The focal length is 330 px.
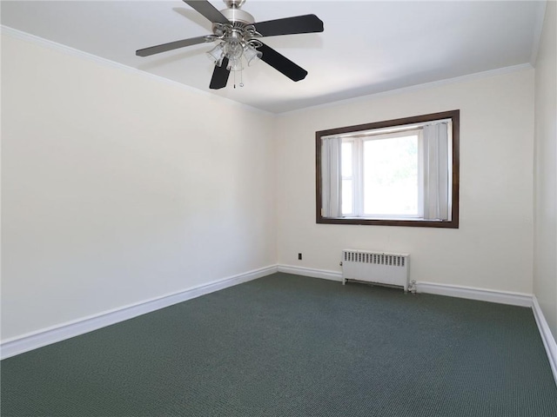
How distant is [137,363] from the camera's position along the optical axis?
7.76 feet

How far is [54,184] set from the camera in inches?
110

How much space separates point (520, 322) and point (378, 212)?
2.09 meters

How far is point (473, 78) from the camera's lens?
367 centimetres

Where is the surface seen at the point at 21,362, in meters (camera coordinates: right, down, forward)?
(-1.88, 1.13, 2.41)

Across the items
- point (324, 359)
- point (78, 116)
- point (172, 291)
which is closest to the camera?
point (324, 359)

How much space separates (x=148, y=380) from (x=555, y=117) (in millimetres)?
3153

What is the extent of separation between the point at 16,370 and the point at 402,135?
4570 millimetres

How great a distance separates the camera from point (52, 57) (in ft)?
9.16

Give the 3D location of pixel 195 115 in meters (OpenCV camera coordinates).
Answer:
(-1.01, -1.14, 3.99)

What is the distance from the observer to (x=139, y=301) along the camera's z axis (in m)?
3.40

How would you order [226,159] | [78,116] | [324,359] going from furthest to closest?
[226,159] → [78,116] → [324,359]

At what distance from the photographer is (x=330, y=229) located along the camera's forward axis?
15.8 feet

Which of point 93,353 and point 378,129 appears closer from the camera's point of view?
point 93,353

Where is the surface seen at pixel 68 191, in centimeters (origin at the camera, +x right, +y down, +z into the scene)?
(-185, -15, 289)

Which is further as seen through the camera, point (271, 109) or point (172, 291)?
point (271, 109)

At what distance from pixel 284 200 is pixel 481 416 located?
387 centimetres

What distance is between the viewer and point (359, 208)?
479 cm

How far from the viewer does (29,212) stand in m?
2.66

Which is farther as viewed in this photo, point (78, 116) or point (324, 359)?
point (78, 116)

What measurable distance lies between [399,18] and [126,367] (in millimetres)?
3259

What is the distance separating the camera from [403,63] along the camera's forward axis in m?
3.35

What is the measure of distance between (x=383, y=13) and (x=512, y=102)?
2.03 meters
